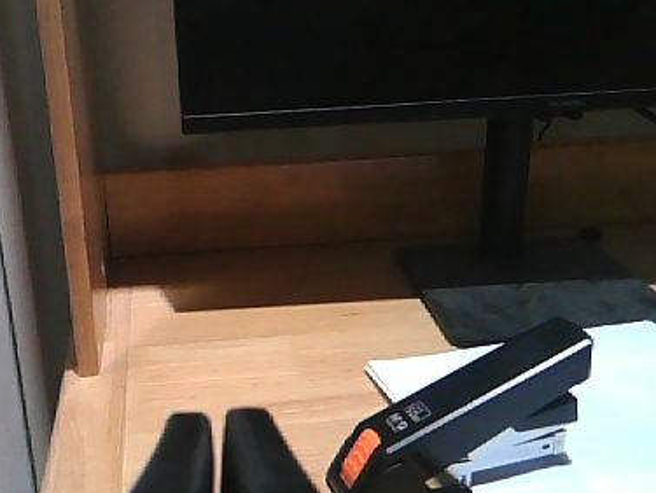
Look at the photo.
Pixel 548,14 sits 60.9 cm from the camera.
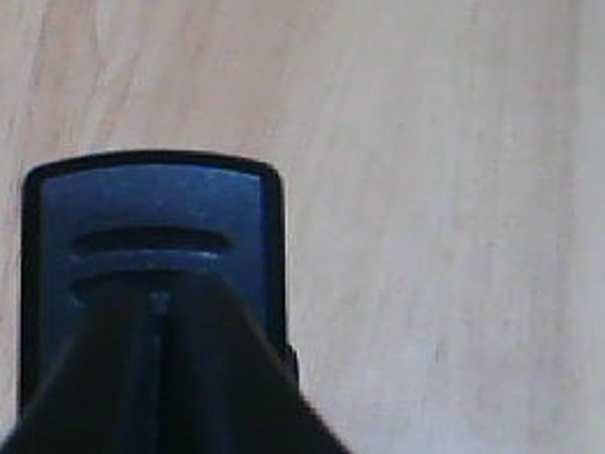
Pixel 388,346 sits 23.3 cm from the camera.
